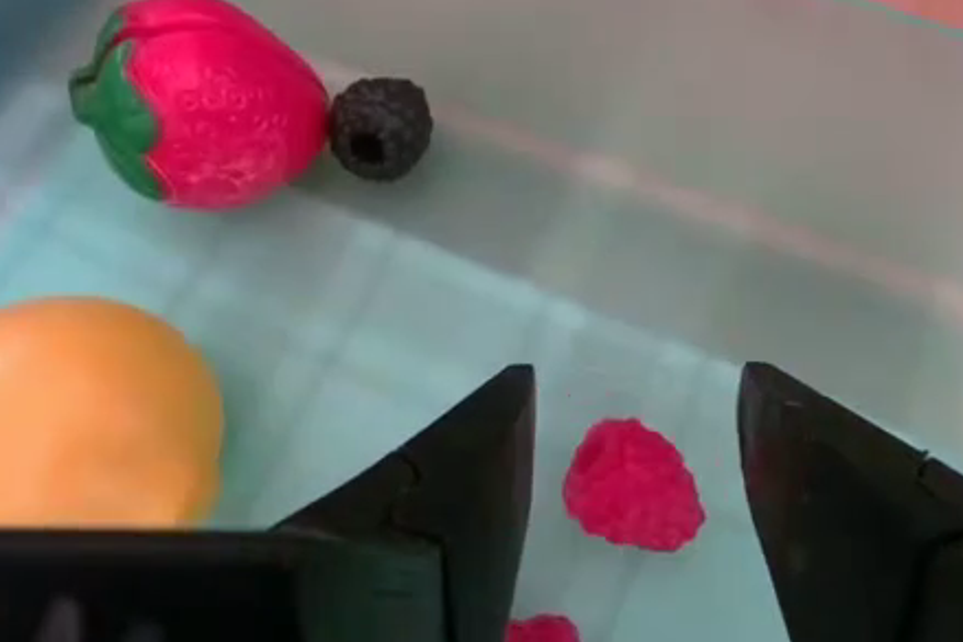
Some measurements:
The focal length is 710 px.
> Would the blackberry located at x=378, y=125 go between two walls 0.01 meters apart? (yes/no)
no
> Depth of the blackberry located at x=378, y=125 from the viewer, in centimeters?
15.8 centimeters
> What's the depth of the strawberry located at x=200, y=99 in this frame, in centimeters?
13.6 centimeters
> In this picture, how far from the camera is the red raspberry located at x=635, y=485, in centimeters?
13.1 centimeters
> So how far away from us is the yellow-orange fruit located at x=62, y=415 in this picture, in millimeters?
110 millimeters
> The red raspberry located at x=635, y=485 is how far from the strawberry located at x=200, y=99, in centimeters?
11.1 centimeters
